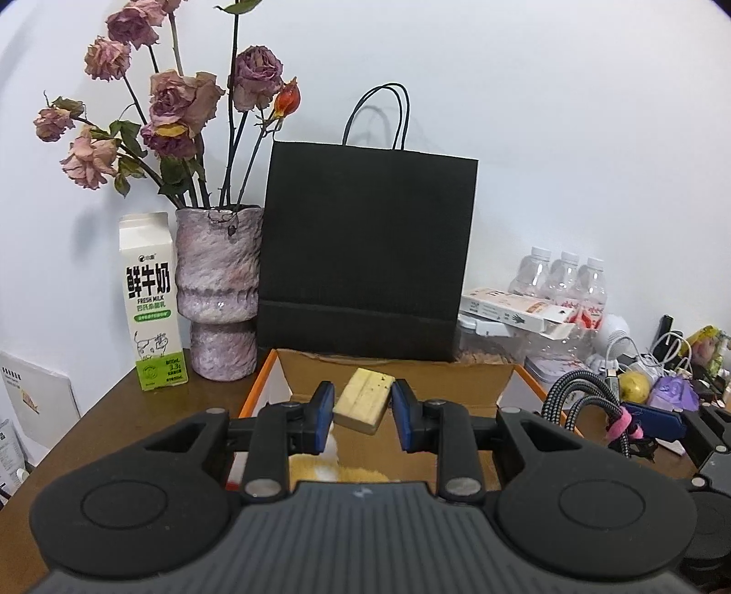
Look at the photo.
Prompt: Would the milk carton located at (145, 242) take up more room on the table than the wooden block located at (359, 409)?
(a) yes
(b) no
Response: (a) yes

Prompt: To look directly at the milk carton located at (145, 242), should a person facing the camera head-on turn left or right?
(a) right
(b) left
Response: (a) right

Prompt: When resizing the outline of the wooden block located at (359, 409) to match the milk carton located at (145, 242), would a scale factor above 1 be an error?
(a) yes
(b) no
Response: (b) no

